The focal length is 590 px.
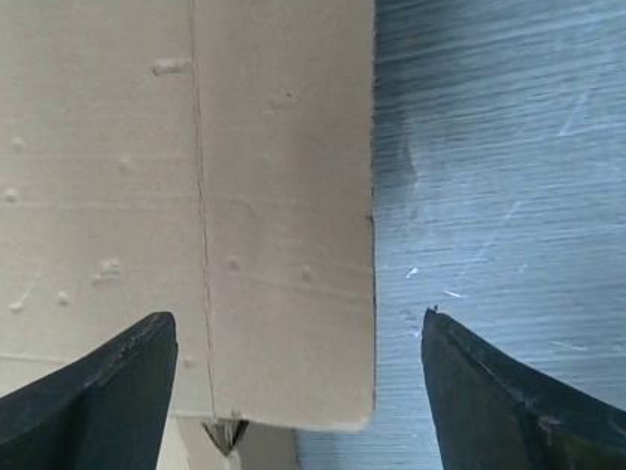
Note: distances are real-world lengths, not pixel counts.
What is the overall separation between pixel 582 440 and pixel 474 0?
13.7 centimetres

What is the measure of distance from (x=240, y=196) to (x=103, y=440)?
0.080 m

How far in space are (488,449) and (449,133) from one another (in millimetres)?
116

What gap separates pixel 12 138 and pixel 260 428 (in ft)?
0.440

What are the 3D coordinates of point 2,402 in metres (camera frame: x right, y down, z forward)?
(-0.047, 0.025, 0.086)

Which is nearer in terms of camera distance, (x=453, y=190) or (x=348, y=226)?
(x=348, y=226)

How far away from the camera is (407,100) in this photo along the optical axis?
0.609 feet

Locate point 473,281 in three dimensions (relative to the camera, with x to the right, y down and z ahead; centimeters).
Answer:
(5.8, 1.7, 21.3)

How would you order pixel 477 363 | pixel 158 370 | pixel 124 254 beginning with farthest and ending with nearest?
pixel 124 254
pixel 158 370
pixel 477 363

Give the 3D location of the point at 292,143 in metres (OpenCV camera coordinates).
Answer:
(-0.005, -0.023, 0.149)

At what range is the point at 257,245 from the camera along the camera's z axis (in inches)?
6.34

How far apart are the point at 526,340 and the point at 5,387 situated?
19.2cm

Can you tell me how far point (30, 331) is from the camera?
19.5cm

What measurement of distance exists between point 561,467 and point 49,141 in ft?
0.543

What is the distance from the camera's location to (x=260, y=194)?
0.514ft

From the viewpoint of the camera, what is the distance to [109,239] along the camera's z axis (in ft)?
0.591

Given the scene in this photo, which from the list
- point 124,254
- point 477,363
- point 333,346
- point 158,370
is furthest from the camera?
point 124,254

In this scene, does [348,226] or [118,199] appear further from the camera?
[118,199]

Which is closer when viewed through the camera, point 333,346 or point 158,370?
point 158,370

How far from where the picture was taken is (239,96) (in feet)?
0.501

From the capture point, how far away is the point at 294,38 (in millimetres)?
142

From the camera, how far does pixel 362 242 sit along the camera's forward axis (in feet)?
0.481

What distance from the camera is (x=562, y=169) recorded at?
0.187 m
